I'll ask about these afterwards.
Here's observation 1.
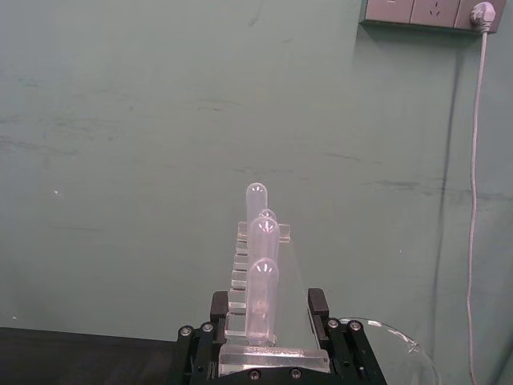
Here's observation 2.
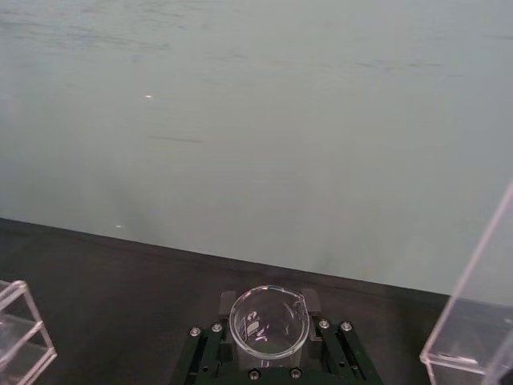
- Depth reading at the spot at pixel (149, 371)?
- 226 millimeters
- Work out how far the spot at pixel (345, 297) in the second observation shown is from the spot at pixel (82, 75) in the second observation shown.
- 660 millimeters
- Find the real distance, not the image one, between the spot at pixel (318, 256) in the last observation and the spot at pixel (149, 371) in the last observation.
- 611 millimeters
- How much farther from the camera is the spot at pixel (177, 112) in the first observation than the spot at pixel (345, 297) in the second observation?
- 374 millimeters
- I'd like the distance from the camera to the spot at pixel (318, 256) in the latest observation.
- 789 millimeters
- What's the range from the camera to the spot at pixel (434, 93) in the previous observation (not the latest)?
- 651 millimeters
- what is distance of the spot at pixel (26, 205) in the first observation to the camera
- 724 millimeters
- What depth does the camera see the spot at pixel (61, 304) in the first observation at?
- 803 millimeters
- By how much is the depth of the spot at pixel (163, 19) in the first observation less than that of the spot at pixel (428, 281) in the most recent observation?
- 149 millimeters
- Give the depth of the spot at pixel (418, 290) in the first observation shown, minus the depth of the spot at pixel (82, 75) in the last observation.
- 145 millimeters
